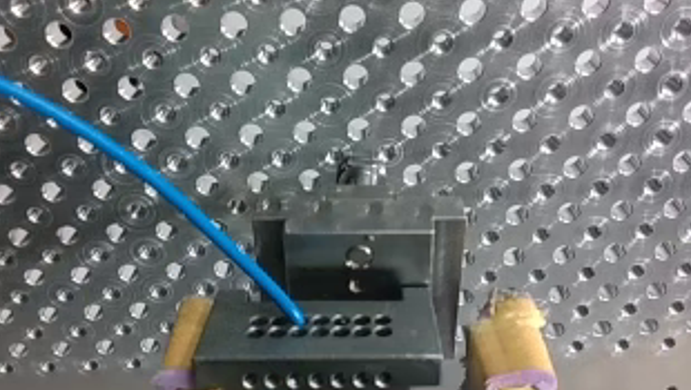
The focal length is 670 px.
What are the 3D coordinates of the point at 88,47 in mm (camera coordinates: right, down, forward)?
(-88, -50, 234)

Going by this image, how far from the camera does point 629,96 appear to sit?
0.783 feet

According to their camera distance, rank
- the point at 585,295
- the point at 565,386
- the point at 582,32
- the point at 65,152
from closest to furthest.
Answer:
the point at 582,32
the point at 65,152
the point at 585,295
the point at 565,386

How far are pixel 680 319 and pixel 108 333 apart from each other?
249 mm

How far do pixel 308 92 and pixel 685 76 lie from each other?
0.430ft

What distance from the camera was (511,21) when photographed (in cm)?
22.6

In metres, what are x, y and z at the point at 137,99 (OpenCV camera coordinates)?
(-0.075, -0.034, 0.243)

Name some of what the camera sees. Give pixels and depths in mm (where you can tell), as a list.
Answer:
- thin blue cable (130, 161)
- grey perforated metal connector (315, 351): 113 mm
- tabletop (600, 105): 240 mm
- U-shaped metal holder (355, 239): 122 mm

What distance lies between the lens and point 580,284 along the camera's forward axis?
0.278 meters

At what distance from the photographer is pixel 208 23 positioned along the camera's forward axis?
22.9 cm

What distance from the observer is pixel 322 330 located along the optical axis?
0.117 meters

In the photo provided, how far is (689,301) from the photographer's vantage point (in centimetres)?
28.2

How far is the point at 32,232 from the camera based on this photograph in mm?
271

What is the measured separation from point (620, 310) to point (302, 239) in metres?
0.208

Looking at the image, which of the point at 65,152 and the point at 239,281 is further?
the point at 239,281

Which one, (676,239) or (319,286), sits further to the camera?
(676,239)

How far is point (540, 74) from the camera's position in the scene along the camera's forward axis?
235mm

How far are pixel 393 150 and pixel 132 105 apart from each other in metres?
0.096
